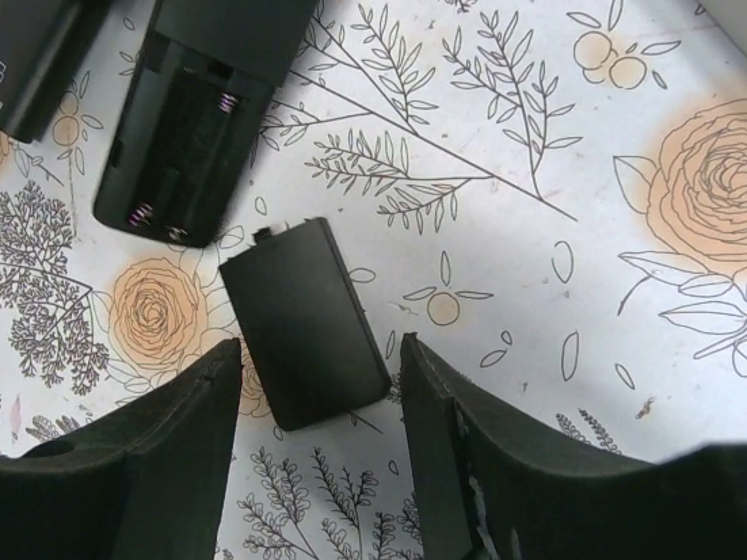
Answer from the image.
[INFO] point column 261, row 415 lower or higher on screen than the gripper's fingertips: Lower
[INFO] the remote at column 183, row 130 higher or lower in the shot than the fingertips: Higher
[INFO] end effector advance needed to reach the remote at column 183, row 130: 5 centimetres
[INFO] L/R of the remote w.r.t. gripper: Left
